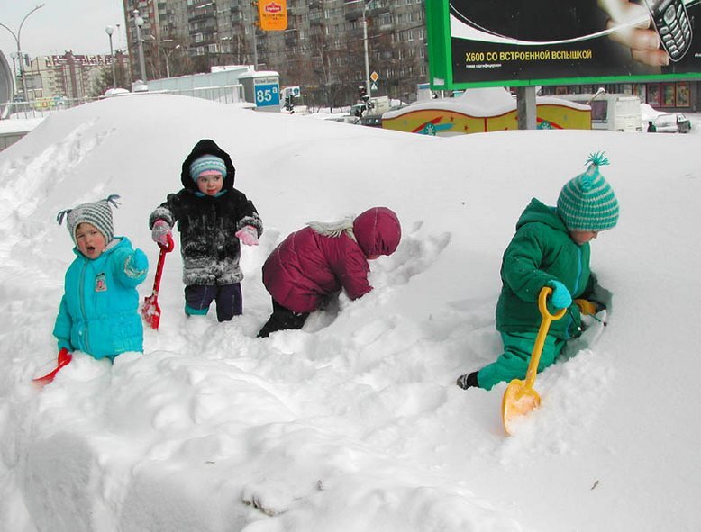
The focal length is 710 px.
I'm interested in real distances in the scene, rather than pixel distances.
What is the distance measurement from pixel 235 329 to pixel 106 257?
0.95 meters

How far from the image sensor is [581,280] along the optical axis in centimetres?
328

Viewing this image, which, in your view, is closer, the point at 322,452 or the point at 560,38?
the point at 322,452

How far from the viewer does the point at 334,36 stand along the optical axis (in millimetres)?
69562

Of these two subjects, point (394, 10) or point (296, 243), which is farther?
point (394, 10)

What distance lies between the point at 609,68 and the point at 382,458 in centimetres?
1328

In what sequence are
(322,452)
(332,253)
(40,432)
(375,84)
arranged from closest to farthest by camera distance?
(322,452) < (40,432) < (332,253) < (375,84)

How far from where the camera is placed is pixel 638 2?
13805 millimetres

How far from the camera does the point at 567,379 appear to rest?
2.90 metres

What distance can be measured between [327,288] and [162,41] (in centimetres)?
5653

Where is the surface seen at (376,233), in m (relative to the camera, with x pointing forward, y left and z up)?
(4.18, -0.15, 0.19)

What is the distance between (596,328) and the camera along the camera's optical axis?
3123mm

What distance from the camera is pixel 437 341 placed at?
11.8 feet

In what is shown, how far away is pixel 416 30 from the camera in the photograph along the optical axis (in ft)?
222

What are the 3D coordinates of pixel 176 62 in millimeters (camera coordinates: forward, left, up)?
(63938, 15620, 18243)

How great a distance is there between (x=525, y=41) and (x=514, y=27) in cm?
37

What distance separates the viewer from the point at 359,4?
237 feet

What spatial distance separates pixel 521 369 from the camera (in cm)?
306

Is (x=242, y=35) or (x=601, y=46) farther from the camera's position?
(x=242, y=35)

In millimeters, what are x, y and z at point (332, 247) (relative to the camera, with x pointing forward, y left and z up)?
(4258, 110, 108)

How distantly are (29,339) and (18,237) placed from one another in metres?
3.78

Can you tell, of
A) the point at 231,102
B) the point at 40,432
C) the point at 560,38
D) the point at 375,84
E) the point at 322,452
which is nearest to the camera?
the point at 322,452

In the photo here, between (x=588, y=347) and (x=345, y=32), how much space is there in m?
70.6
